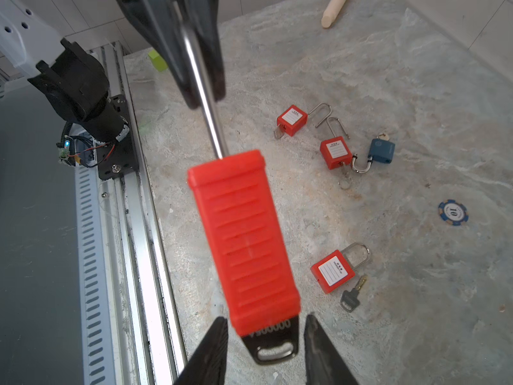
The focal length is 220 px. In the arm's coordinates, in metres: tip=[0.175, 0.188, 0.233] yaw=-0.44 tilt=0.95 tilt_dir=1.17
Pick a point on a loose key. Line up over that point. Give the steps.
Loose key: pixel (350, 298)
Where the gripper would land: (257, 331)
Offset right in the picture ≈ 0.116 m
Offset up in the picture ≈ 0.033 m
Picture right, in the arm's axes = (cos(yaw), sin(yaw)) = (cos(-0.44), sin(-0.44)) = (0.905, -0.426)
Picture up, in the arm's axes = (-sin(yaw), cos(yaw)) = (0.426, 0.905)
Move = offset right × picture right + offset up × picture up = 0.116 × (0.905, -0.426) + 0.033 × (0.426, 0.905) = (0.119, -0.020) m
Target = tip + move = (0.175, 0.188) + (0.119, -0.020) = (0.294, 0.168) m
Distance to move = √(0.119² + (-0.020)²) = 0.121 m
Lined up before moving (within 0.02 m)? 0.121 ≥ 0.02, so no
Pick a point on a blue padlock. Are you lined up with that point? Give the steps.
Blue padlock: pixel (382, 151)
Where the gripper would land: (257, 331)
Offset right in the picture ≈ 0.202 m
Offset up in the picture ≈ 0.247 m
Picture right, in the arm's axes = (cos(yaw), sin(yaw)) = (cos(-0.44), sin(-0.44)) = (0.905, -0.426)
Picture up, in the arm's axes = (-sin(yaw), cos(yaw)) = (0.426, 0.905)
Move = offset right × picture right + offset up × picture up = 0.202 × (0.905, -0.426) + 0.247 × (0.426, 0.905) = (0.288, 0.137) m
Target = tip + move = (0.175, 0.188) + (0.288, 0.137) = (0.463, 0.325) m
Distance to move = √(0.288² + 0.137²) = 0.319 m
Lined up (within 0.02 m)? 0.319 ≥ 0.02, so no
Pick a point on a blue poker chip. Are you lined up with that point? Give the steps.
Blue poker chip: pixel (452, 211)
Where the gripper would land: (257, 331)
Offset right in the picture ≈ 0.290 m
Offset up in the picture ≈ 0.147 m
Picture right, in the arm's axes = (cos(yaw), sin(yaw)) = (cos(-0.44), sin(-0.44)) = (0.905, -0.426)
Picture up, in the arm's axes = (-sin(yaw), cos(yaw)) = (0.426, 0.905)
Move = offset right × picture right + offset up × picture up = 0.290 × (0.905, -0.426) + 0.147 × (0.426, 0.905) = (0.325, 0.009) m
Target = tip + move = (0.175, 0.188) + (0.325, 0.009) = (0.500, 0.197) m
Distance to move = √(0.325² + 0.009²) = 0.325 m
Lined up (within 0.02 m)? 0.325 ≥ 0.02, so no
